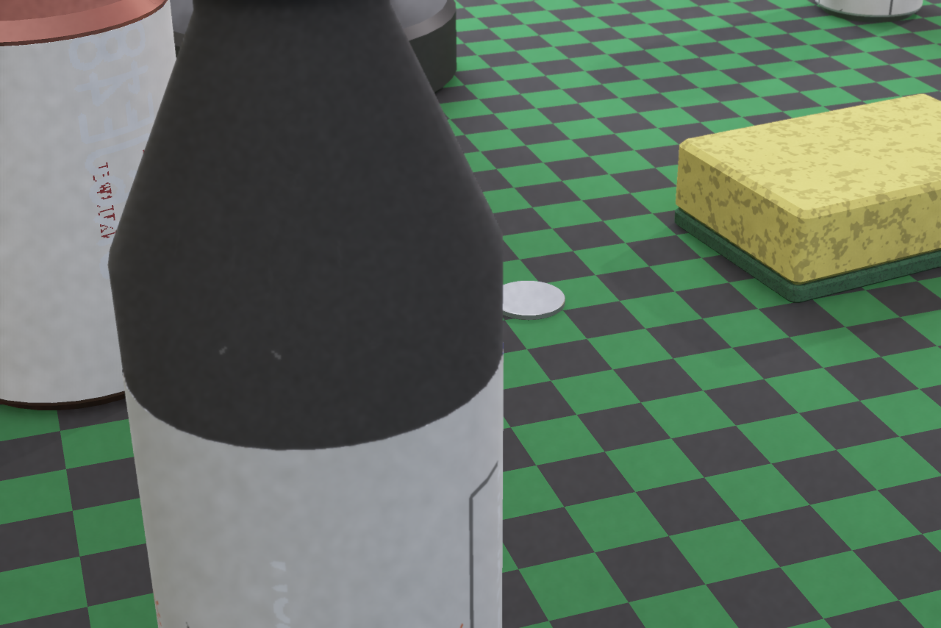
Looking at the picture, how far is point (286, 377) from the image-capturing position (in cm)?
18.4

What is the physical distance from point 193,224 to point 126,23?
0.19m

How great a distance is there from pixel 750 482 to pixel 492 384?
17.3cm

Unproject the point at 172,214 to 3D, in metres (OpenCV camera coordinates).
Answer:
(-0.039, -0.013, 0.185)

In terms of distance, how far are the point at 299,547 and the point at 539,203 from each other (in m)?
0.33

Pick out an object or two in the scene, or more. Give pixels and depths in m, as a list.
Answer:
- coin (531, 300): 0.446 m

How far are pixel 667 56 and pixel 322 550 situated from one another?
19.92 inches

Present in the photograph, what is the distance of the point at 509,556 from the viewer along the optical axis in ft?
1.10

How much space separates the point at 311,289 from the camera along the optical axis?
0.593ft

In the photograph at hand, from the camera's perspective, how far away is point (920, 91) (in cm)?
62.1

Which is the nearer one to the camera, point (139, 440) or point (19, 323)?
point (139, 440)

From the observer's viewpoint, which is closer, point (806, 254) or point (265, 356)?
point (265, 356)

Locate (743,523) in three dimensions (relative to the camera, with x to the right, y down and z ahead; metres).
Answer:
(0.066, 0.051, 0.347)

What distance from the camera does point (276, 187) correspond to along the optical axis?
18.0 centimetres

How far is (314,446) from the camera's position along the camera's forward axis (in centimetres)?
18.9

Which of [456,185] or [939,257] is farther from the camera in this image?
[939,257]

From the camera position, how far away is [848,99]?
2.011 ft

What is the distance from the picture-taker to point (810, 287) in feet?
1.46
